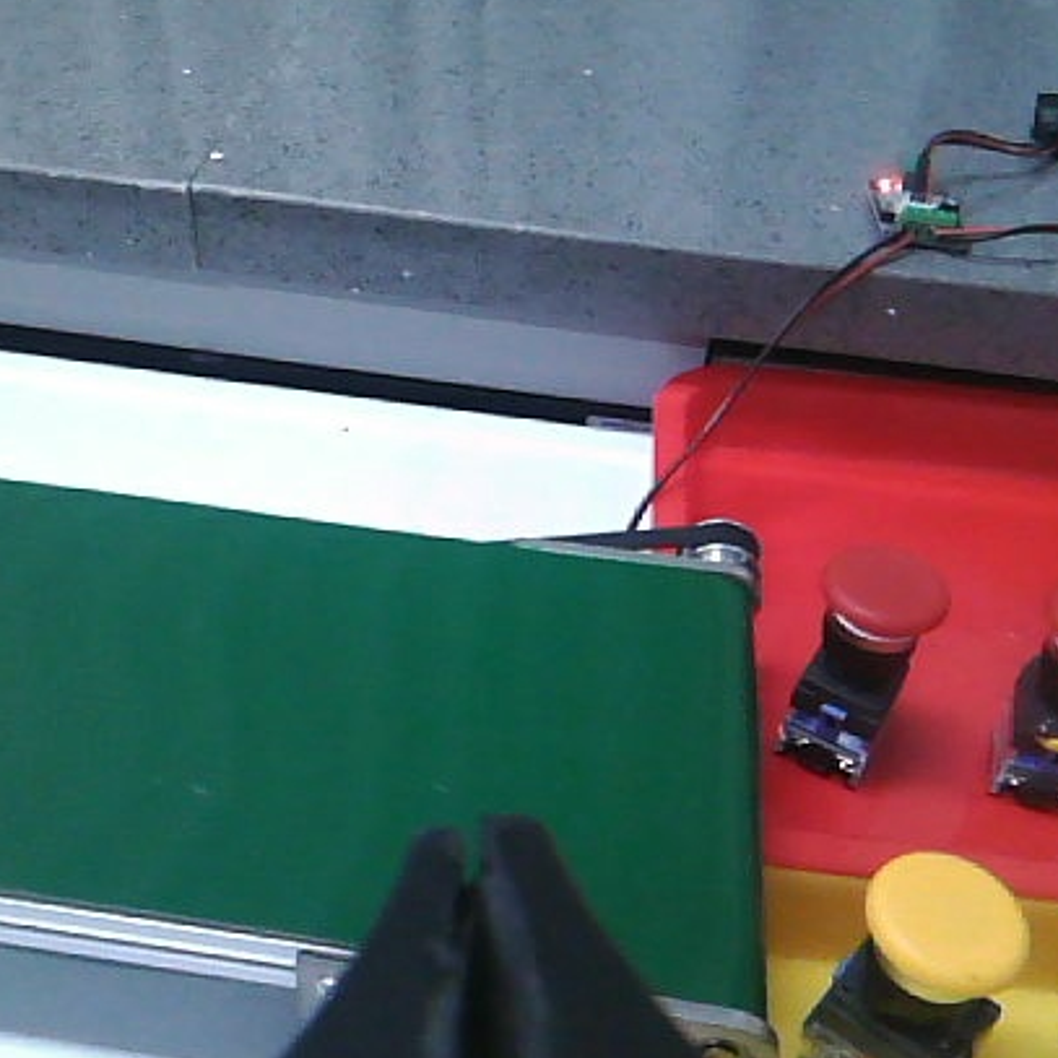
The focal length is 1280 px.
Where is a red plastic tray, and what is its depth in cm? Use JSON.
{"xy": [1025, 490], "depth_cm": 54.4}
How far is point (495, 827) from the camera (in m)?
0.111
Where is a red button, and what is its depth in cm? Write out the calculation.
Pixel: (885, 591)
Endpoints: (825, 592), (947, 592)
Size in pixels = 947 − 825 = 122 px
True size ≈ 3.6 cm
Distance = focal length × true size / size in pixels = 1280 × 3.6 / 122 = 37.8 cm
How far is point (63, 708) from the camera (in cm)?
35.2
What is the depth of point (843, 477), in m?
0.550
